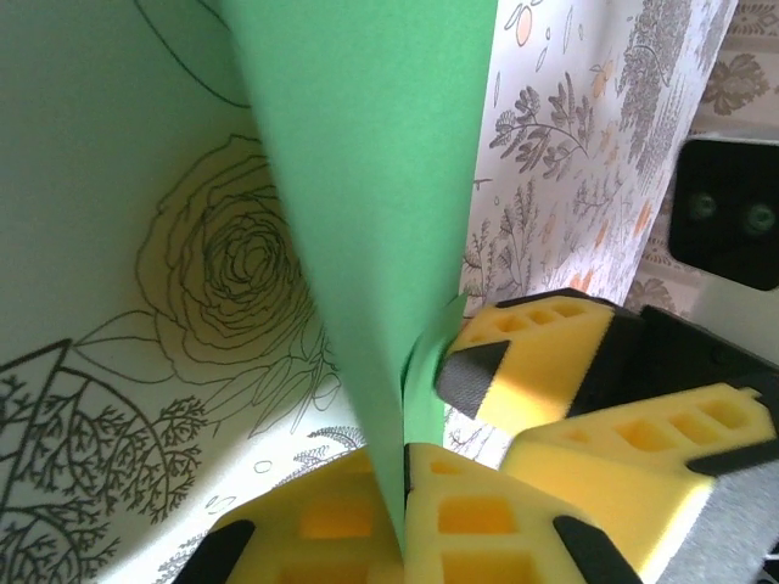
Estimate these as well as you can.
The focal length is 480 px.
> Is the gripper lined up with the green paper @ column 366, row 88 to within 0.04 m?
Options: Yes | No
No
> How far is the green paper @ column 366, row 88 beyond where the jaws currently end, along the gripper axis?
0.018 m
